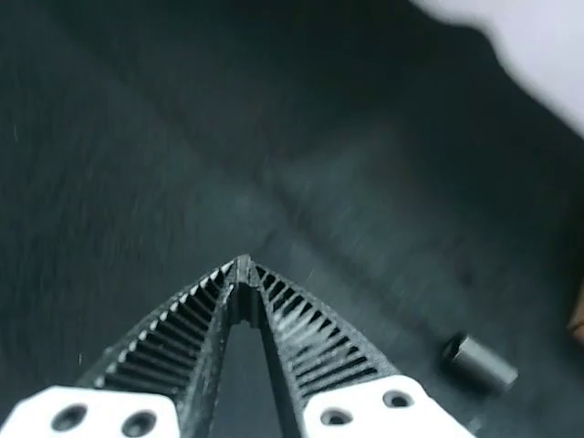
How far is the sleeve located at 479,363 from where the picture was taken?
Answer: about 222 mm
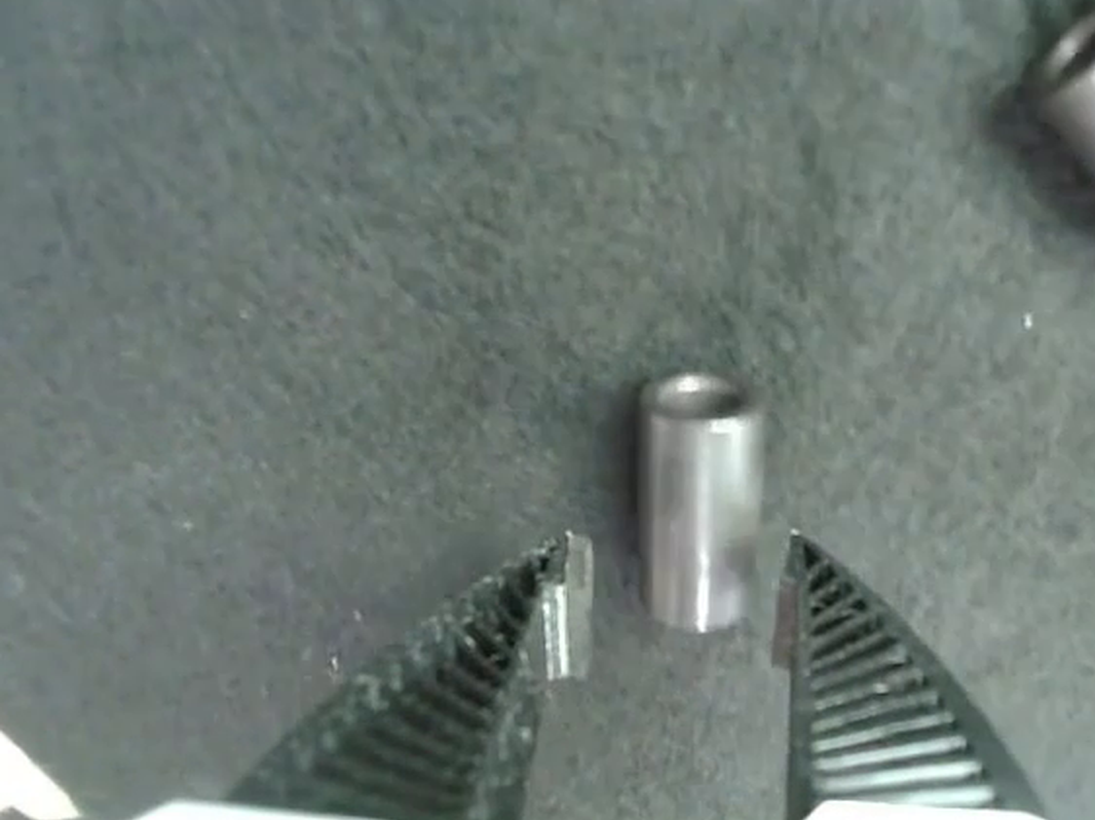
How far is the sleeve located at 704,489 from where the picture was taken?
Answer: about 134 mm
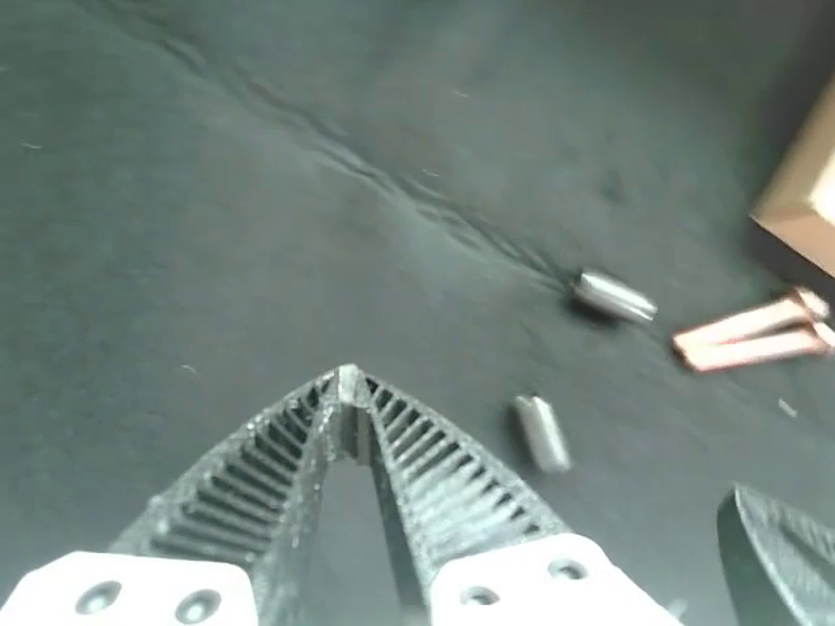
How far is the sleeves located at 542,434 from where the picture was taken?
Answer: about 269 mm
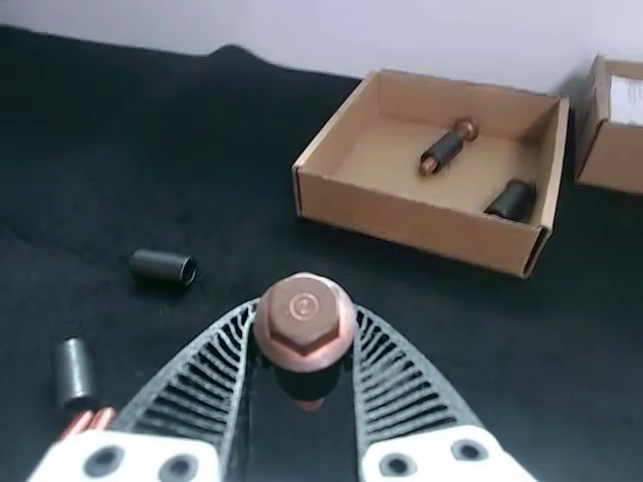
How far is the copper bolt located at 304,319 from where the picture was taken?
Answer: about 110 mm
